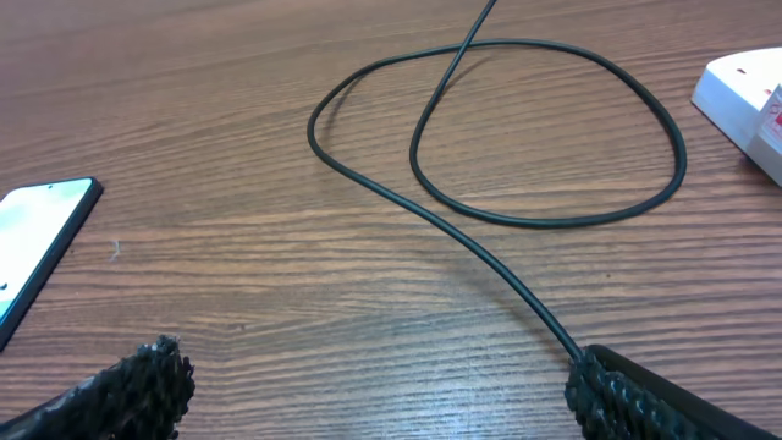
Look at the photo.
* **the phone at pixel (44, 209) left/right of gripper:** Left
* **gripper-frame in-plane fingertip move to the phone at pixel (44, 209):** 9.5 inches to the left / 1.5 inches down
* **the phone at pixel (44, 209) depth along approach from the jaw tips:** 7.0 inches
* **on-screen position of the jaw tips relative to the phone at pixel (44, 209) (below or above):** Below
